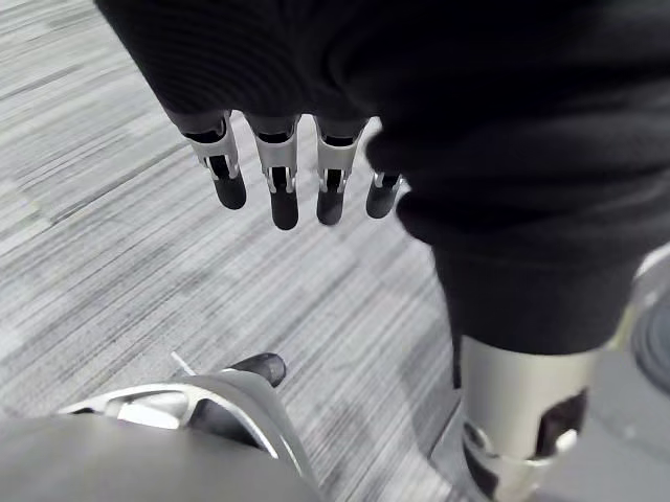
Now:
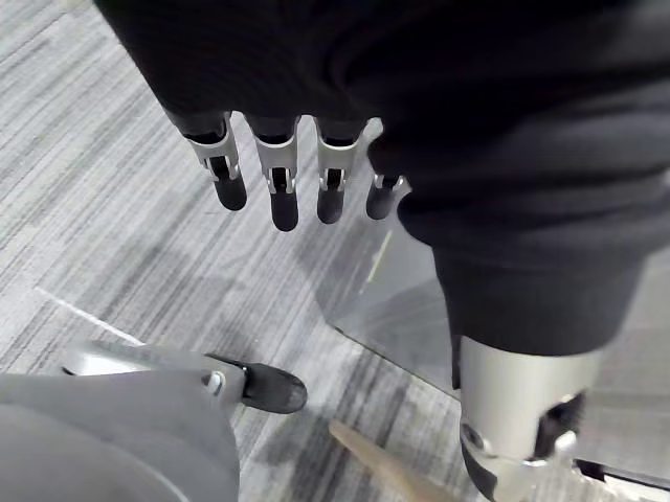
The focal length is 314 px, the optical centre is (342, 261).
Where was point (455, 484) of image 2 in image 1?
out of view
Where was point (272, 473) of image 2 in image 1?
out of view
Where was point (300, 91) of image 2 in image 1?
on the gripper
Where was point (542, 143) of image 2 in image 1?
on the gripper
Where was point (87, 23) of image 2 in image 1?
hidden
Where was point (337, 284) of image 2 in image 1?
[433, 411]
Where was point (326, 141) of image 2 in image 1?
on the gripper
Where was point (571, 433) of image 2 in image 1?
on the gripper
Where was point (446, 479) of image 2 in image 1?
out of view
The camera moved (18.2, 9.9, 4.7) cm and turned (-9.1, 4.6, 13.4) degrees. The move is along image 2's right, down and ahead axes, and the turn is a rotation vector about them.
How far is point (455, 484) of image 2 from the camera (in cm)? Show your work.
Match in image 1: out of view, so can't triangulate
Depth ≈ 54.1 cm
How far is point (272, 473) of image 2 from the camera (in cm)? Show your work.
Match in image 1: out of view, so can't triangulate
Depth ≈ 49.1 cm
